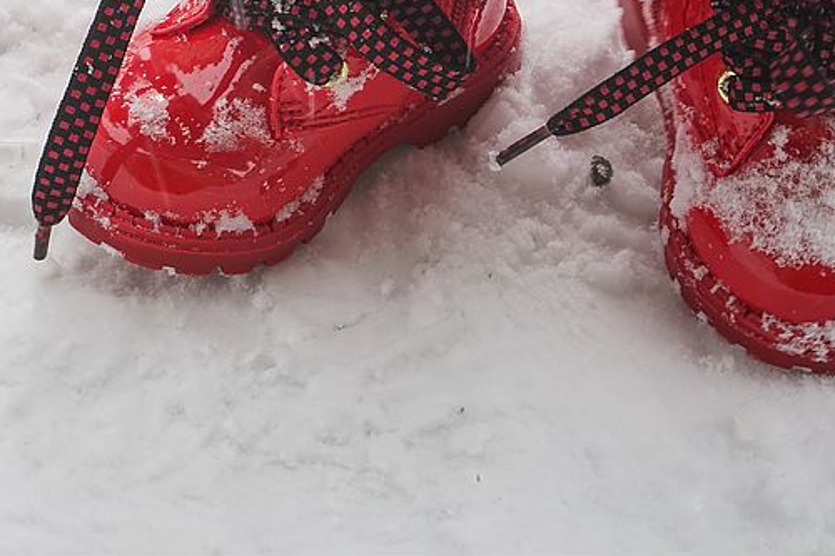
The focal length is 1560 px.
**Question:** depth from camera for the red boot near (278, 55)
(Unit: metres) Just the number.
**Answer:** 0.444

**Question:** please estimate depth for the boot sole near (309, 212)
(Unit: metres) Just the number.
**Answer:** 0.448

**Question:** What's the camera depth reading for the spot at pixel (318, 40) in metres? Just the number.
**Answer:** 0.432

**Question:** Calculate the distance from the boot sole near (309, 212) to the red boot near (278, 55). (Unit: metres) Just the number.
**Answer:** 0.046

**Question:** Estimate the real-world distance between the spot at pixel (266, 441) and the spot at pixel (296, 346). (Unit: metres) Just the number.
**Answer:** 0.030

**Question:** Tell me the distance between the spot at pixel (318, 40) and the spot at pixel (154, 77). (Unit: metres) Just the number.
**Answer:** 0.050

